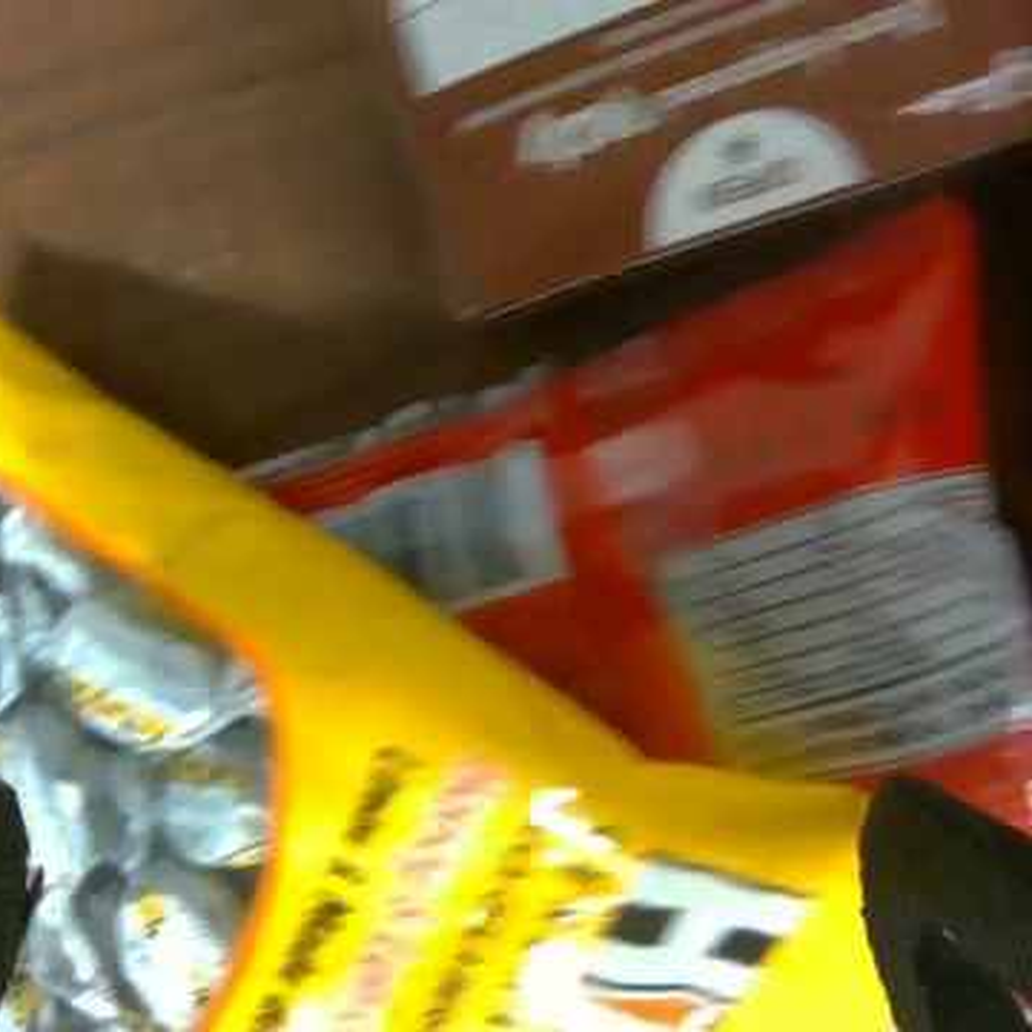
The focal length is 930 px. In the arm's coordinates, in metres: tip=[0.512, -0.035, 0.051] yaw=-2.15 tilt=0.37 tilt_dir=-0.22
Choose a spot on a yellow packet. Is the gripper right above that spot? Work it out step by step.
Yellow packet: at (379, 832)
Going straight down, the gripper lands at: (437, 825)
Error right in the picture ≈ -0.007 m
Error up in the picture ≈ -0.002 m
Picture right, in the arm's axes = (cos(yaw), sin(yaw)) = (cos(-2.15), sin(-2.15)) = (-0.547, -0.837)
Picture up, in the arm's axes = (-sin(yaw), cos(yaw)) = (0.837, -0.547)
Move = error right × picture right + error up × picture up = -0.007 × (-0.547, -0.837) + (-0.002) × (0.837, -0.547) = (0.002, 0.007) m
Goal = tip + move = (0.512, -0.035) + (0.002, 0.007) = (0.514, -0.028) m
Length of the move = √(0.002² + 0.007²) = 0.007 m
Lined up (within 0.02 m)? 0.007 < 0.02, so yes
